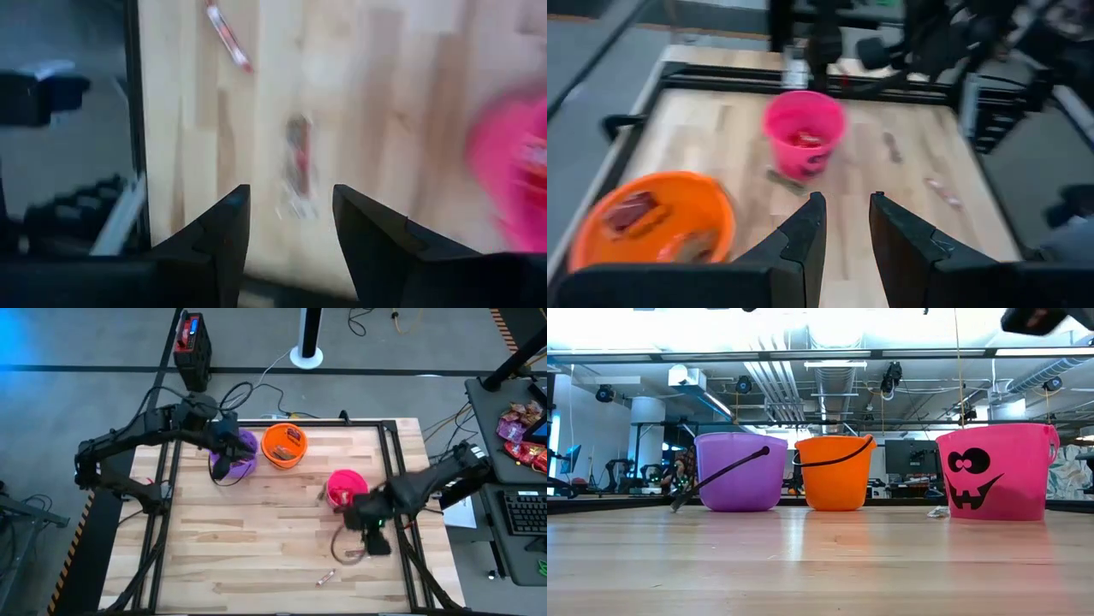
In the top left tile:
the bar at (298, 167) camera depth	11.9 inches
